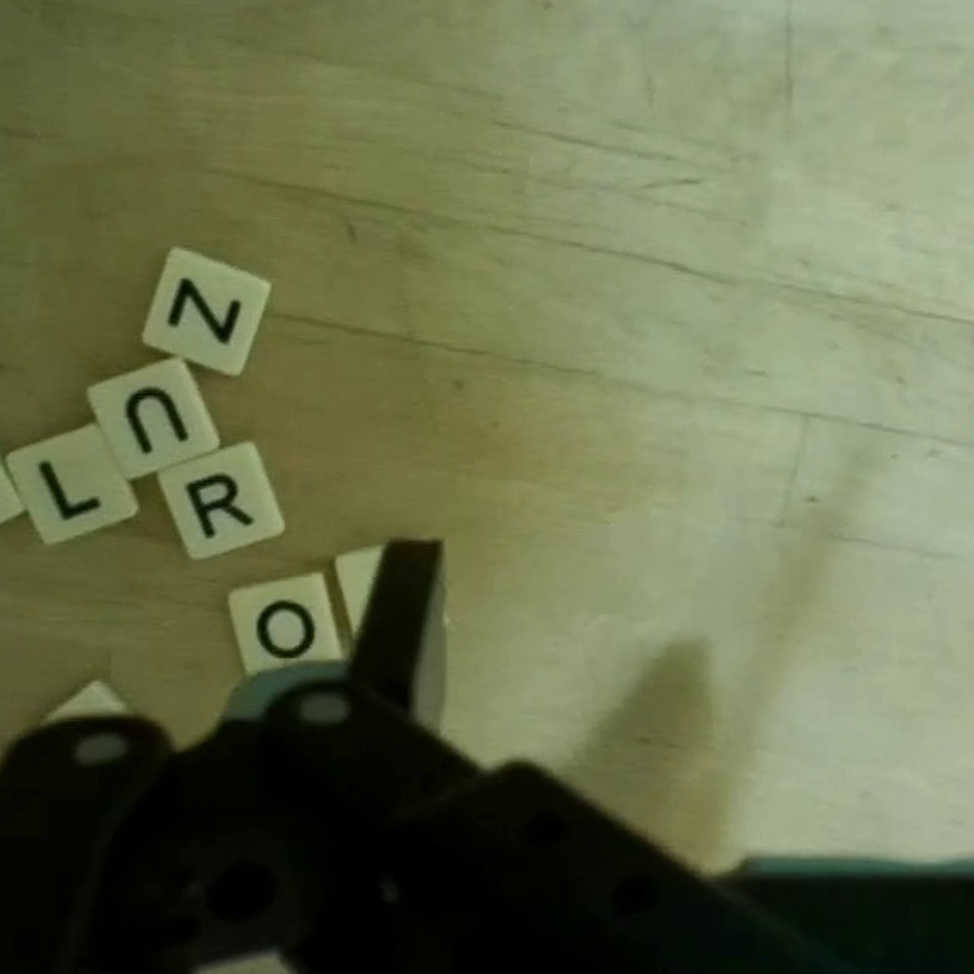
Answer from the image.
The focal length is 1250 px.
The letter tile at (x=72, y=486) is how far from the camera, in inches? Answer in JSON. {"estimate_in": 9.1}
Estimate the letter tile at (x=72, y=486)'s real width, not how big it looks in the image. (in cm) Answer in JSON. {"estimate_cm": 1.8}
